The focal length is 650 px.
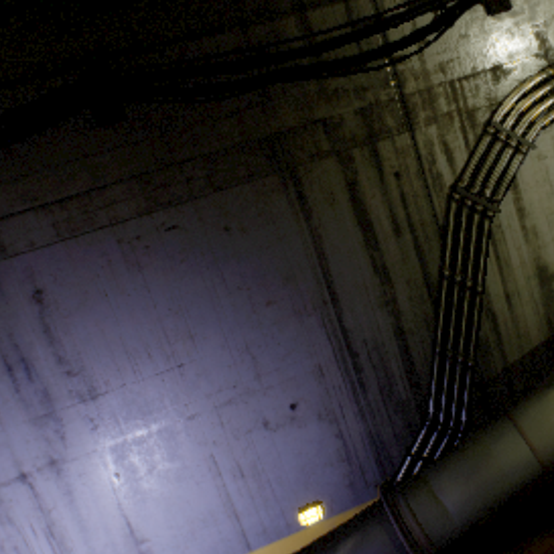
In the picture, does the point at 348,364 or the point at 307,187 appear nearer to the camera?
the point at 307,187

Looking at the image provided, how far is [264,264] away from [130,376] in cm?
129

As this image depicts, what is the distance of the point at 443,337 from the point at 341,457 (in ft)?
4.32

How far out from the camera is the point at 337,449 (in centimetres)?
571

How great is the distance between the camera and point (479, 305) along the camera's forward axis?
17.4 ft

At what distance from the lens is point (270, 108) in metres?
4.85

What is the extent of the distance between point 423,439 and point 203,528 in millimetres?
1883

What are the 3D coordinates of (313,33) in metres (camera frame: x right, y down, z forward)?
(0.26, -1.80, 4.65)

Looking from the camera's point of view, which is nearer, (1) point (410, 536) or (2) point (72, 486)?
(1) point (410, 536)

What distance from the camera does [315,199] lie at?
200 inches

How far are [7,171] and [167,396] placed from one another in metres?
2.01

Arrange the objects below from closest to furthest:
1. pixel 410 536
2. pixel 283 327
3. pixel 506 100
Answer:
1. pixel 410 536
2. pixel 506 100
3. pixel 283 327

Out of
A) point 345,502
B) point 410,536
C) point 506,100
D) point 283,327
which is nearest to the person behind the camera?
point 410,536

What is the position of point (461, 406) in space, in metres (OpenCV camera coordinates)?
(1.60, 1.11, 5.62)

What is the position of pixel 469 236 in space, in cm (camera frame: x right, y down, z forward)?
(158, -33, 516)

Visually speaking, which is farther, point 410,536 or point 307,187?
point 307,187

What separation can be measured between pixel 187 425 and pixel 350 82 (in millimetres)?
2950

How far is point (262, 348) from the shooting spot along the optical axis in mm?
5413

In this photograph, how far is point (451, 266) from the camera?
520cm

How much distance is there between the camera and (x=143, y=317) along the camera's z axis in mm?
5295

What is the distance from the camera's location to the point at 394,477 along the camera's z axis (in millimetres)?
5768

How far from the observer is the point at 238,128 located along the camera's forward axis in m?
4.89

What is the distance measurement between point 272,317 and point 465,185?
1.85 m
